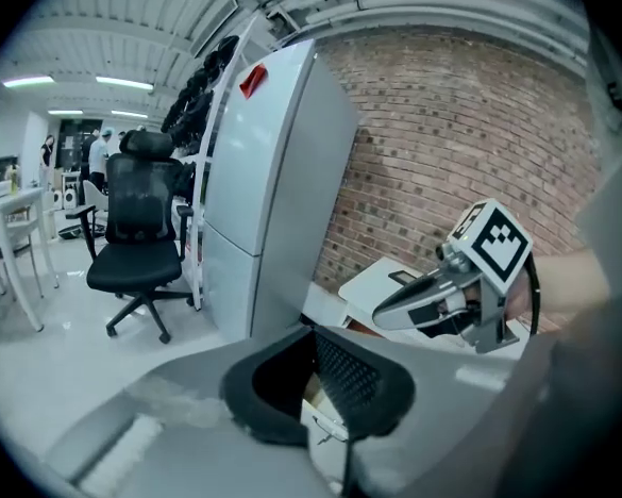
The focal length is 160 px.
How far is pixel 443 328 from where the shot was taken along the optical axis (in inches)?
6.38

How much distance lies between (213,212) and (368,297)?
0.791 m

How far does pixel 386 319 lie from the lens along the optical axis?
175mm

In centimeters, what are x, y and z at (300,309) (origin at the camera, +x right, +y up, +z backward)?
(-7.9, -45.6, -117.3)

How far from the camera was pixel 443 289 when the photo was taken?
0.142 meters

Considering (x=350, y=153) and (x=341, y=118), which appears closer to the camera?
(x=341, y=118)

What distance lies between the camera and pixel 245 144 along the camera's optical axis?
0.536 m

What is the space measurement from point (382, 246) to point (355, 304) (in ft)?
1.983

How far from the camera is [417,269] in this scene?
2.566 feet

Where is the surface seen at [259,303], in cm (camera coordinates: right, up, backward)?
(-24.4, -26.6, -73.1)

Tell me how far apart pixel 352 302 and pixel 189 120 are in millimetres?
1124

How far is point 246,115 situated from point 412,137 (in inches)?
33.16

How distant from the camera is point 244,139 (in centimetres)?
53.7

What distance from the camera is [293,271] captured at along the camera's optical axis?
2.855ft

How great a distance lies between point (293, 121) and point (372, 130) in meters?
0.608

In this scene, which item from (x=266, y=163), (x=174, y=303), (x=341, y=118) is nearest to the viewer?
(x=266, y=163)

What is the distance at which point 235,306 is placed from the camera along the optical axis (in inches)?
27.92

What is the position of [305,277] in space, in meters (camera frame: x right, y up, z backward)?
(-0.033, -0.181, -1.014)

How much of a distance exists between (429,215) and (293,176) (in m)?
0.698

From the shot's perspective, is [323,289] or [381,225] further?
[323,289]

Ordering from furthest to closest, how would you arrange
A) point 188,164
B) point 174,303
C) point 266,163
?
point 174,303, point 188,164, point 266,163

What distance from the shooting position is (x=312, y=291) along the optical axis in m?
1.159

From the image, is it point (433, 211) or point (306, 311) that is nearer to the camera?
point (433, 211)
